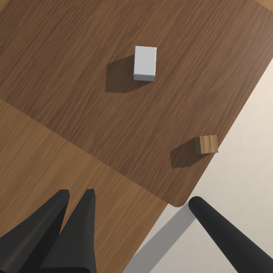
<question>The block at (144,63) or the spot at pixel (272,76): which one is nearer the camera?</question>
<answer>The block at (144,63).</answer>
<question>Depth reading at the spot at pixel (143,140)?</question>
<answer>14.3 inches.</answer>
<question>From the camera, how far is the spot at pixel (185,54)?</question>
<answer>14.5 inches.</answer>
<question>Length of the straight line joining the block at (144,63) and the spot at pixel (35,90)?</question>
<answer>7.4 inches.</answer>
